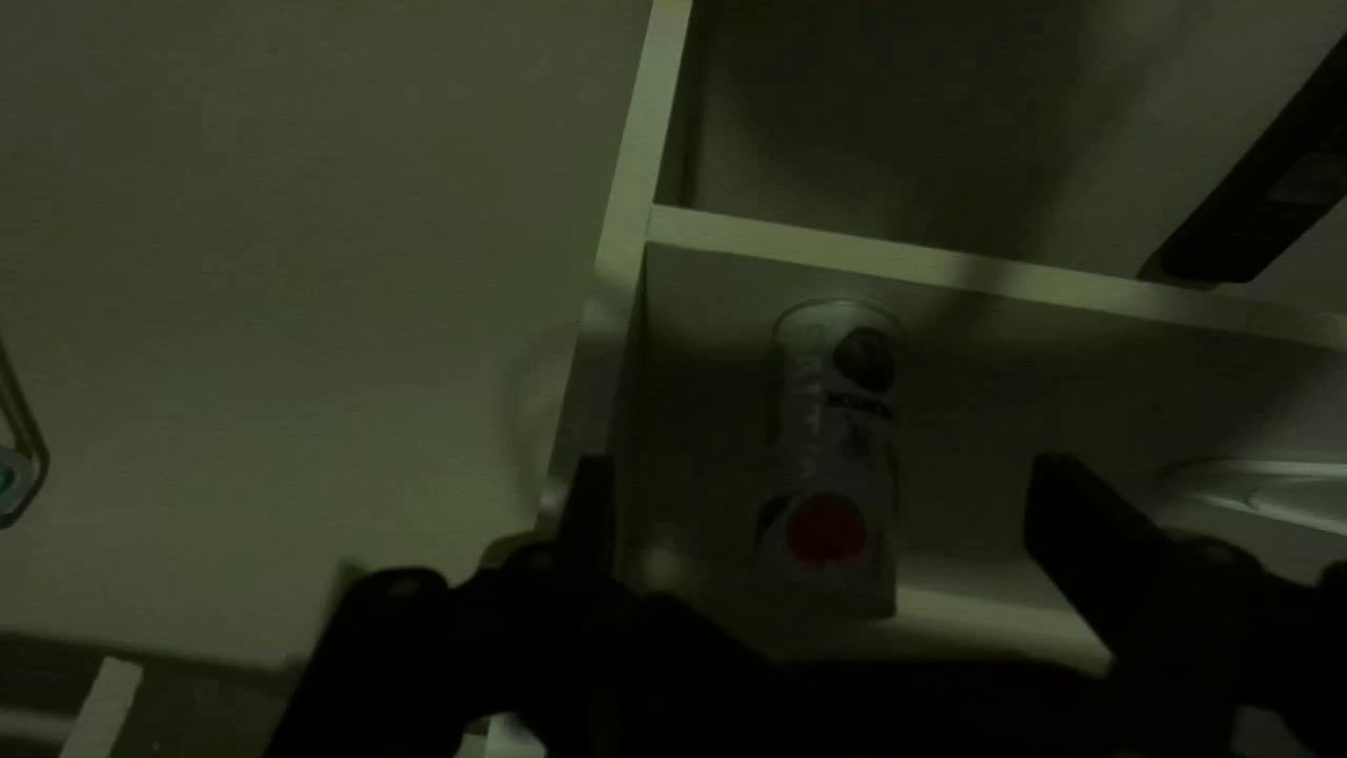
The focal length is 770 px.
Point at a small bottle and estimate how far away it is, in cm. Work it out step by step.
Location: (837, 442)
Edge pixels: (773, 458), (893, 459)
Apparent span = √((893 - 773)² + (459 - 458)²) = 120 px
Physical span ≈ 3.5 cm
Distance = focal length · physical span / apparent span = 770 · 3.5 / 120 = 22.5 cm
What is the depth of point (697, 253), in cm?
23.2
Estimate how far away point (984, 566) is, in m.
0.487
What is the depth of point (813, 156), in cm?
44.5
